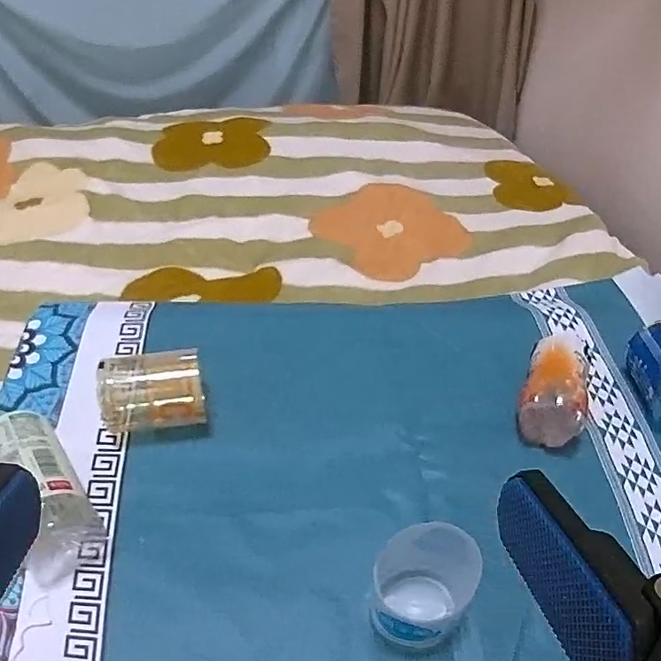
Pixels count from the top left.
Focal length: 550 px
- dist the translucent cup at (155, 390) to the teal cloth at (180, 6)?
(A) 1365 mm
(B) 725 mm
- A
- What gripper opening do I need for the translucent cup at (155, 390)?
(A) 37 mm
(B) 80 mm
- B
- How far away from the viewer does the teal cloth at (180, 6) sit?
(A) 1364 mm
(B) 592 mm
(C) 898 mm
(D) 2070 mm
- A
